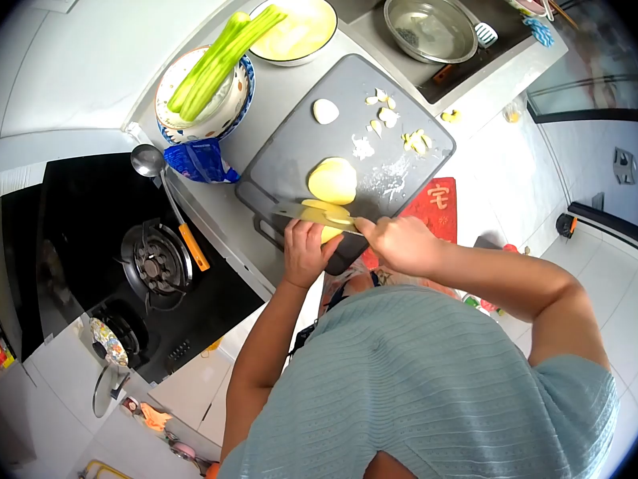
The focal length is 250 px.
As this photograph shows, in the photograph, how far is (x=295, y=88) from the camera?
415mm

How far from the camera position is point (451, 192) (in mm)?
1207

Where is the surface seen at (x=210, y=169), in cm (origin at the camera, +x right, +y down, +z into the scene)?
(-20.5, -13.5, 42.0)

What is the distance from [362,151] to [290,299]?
301 mm

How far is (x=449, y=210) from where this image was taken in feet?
4.059

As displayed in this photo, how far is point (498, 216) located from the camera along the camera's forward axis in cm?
119.5

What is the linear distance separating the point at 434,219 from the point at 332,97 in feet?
3.527

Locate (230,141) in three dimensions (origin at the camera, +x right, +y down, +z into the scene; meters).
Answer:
(-0.183, -0.204, 0.458)

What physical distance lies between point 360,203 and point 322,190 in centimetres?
8.2

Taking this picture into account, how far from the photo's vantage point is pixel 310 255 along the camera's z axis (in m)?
0.401

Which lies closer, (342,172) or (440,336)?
(440,336)

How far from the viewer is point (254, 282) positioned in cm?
55.5

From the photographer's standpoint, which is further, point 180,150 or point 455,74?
point 455,74

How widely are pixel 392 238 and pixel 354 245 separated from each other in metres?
0.190

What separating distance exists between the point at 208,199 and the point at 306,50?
1.235ft

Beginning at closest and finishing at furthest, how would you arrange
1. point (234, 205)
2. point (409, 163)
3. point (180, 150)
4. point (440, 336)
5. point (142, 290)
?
point (440, 336)
point (180, 150)
point (409, 163)
point (234, 205)
point (142, 290)

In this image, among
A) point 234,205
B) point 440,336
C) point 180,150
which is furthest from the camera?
point 234,205

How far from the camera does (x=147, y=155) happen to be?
1.404 ft

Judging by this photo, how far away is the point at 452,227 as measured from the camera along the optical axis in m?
1.266

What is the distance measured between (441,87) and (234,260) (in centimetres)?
73.1

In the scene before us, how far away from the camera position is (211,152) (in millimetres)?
381

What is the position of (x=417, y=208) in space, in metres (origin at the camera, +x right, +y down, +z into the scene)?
(0.544, -0.173, 1.271)
